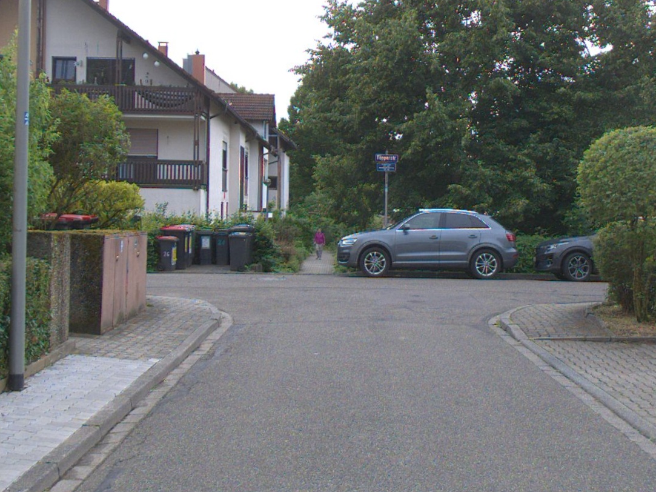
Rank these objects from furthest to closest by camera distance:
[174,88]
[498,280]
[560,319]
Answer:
[174,88]
[498,280]
[560,319]

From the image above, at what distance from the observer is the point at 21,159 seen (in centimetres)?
781

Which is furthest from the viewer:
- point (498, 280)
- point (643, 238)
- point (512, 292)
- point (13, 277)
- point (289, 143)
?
point (289, 143)

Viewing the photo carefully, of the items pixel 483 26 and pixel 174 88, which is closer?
pixel 483 26

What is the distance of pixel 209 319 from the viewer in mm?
13433

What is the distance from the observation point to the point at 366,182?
1222 inches

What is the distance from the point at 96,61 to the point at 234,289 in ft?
78.2

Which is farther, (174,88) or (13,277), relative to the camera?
(174,88)

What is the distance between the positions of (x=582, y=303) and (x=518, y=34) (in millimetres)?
14625

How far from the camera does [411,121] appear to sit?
26527 millimetres

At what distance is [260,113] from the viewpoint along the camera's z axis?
6303 cm

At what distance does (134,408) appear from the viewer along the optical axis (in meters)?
7.88

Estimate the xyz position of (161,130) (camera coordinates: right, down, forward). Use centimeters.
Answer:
(-685, -454, 4049)

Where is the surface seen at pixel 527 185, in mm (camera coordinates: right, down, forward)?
(5376, -1560, 26102)

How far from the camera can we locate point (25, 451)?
20.3 ft

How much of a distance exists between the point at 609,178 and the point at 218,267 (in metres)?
16.1

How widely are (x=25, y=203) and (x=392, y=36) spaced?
19.7m

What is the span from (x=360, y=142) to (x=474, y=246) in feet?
24.0

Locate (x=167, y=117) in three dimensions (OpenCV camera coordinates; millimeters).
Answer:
(-6383, -4892, 39166)

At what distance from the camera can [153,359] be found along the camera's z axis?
1004cm

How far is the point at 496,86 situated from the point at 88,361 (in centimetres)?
1839

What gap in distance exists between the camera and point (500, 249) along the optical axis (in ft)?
74.8

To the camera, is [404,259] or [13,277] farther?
[404,259]
